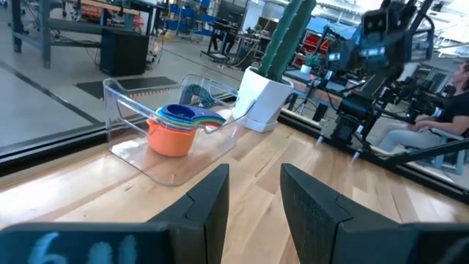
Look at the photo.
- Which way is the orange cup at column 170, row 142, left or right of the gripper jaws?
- left
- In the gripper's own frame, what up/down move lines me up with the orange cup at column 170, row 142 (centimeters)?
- down by 8.9 cm
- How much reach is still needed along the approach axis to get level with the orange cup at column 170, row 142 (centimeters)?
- roughly 26.0 cm
